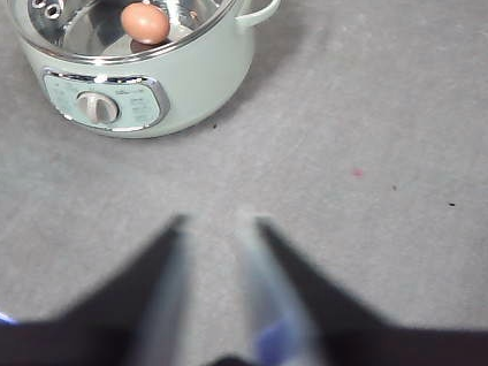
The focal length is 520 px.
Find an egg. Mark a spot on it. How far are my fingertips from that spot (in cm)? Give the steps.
Where the fingertips would meet: at (223, 225), depth ≈ 13.4 cm
Egg: at (144, 22), depth ≈ 52.1 cm
Ahead = object depth - fingertip depth = 52.1 - 13.4 = 38.7 cm
Right of the fingertips ≈ -8.0 cm
Down from the fingertips ≈ -12.9 cm
Total distance = √(ahead² + right² + down²) = √(38.7² + (-8.0)² + (-12.9)²) = 41.6 cm
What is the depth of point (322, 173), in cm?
51.4
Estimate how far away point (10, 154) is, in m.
0.560
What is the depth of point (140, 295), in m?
0.087
